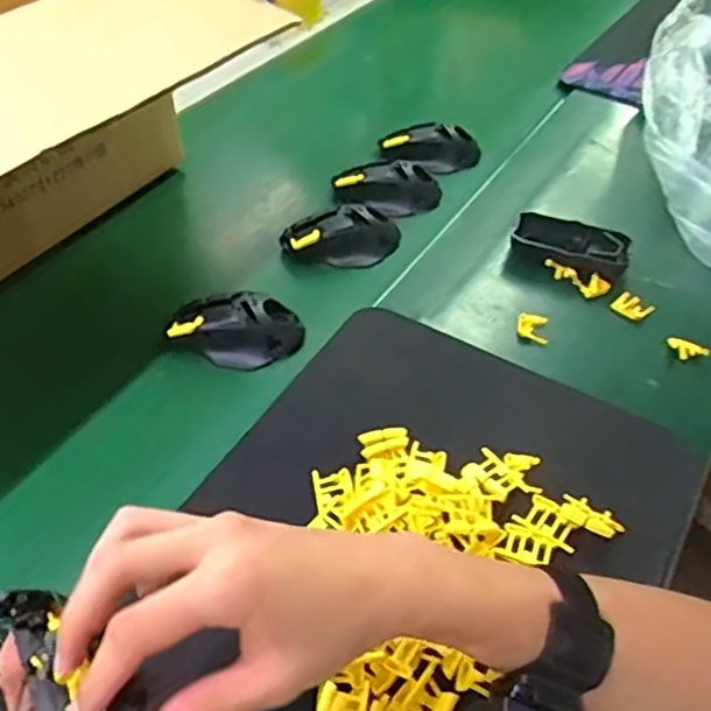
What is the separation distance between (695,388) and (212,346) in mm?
407

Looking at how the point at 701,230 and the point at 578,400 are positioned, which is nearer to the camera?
the point at 578,400

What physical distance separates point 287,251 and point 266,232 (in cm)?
7.8

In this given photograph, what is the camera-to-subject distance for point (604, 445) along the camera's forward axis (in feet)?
2.042

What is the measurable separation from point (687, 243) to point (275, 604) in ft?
2.013

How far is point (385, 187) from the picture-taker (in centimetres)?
78.2

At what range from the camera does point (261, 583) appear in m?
0.314

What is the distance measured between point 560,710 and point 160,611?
0.712 feet

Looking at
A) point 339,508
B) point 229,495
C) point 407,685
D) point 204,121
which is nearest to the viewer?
point 407,685

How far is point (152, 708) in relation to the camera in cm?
31.9

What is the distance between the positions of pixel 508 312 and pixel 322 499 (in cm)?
25.8

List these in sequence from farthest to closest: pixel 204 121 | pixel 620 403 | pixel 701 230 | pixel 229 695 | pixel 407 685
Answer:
1. pixel 204 121
2. pixel 701 230
3. pixel 620 403
4. pixel 407 685
5. pixel 229 695

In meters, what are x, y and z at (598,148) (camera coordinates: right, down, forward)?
(0.295, -0.251, 0.894)

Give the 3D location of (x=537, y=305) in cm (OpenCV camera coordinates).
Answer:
(16.5, -4.5, 66.5)

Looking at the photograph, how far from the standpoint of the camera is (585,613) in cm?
38.1

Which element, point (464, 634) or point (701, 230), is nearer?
point (464, 634)

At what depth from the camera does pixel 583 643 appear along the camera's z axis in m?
0.377

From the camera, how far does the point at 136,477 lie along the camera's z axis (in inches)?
25.76

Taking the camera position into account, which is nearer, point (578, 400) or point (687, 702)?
point (687, 702)

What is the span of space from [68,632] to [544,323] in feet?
1.522

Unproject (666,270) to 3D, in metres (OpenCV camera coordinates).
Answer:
(0.299, -0.081, 0.708)

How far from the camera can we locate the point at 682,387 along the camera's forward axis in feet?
2.014

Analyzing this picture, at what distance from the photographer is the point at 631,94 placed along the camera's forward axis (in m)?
0.976
